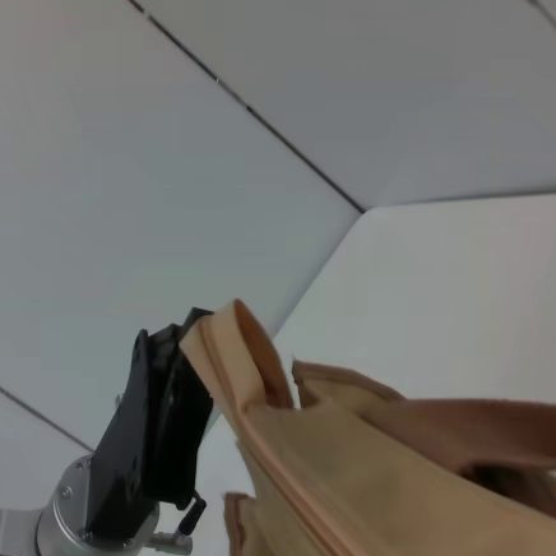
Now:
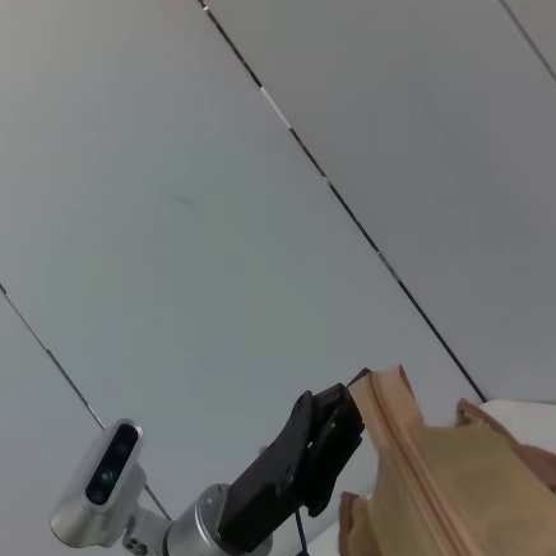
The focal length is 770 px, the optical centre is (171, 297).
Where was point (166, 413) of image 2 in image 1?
[30, 327]
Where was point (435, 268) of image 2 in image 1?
[277, 82]
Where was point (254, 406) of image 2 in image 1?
[124, 289]
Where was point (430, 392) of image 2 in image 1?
[302, 217]
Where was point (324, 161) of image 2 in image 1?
out of view
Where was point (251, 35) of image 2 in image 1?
out of view
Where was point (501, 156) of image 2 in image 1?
out of view
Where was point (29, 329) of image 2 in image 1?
out of view
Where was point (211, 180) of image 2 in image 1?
out of view
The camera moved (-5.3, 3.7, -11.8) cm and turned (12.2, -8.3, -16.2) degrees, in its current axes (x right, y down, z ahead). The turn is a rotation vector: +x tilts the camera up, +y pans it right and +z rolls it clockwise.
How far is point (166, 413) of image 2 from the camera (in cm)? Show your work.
Same point in image 1: (30, 327)
Lens distortion: small
Without the rotation = (30, 327) rotated by (-12.2, 8.3, 16.2) degrees = (114, 465)
Disparity in x = 114 − 166 = -52 px
Pixels from centre = 114 − 171 = -57 px
Depth = (focal length × move right − pixels from centre × move ahead) ÷ disparity = (770 × (-5.3) − (-57) × (-11.8)) ÷ (-52) = (-4081 − 672.6) ÷ (-52) = -4753.6 ÷ (-52) = 91.4 cm
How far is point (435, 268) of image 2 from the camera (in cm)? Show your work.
Same point in image 1: (277, 82)
Lens distortion: small
Without the rotation = (277, 82) rotated by (-12.2, 8.3, 16.2) degrees = (421, 299)
Disparity in y = 299 − 268 = 31 px
Pixels from centre = 299 − 297 = 2 px
Depth = (focal length × move down − pixels from centre × move ahead) ÷ disparity = (770 × 3.7 − 2 × (-11.8)) ÷ 31 = (2849 − (-23.6)) ÷ 31 = 2872.6 ÷ 31 = 92.7 cm
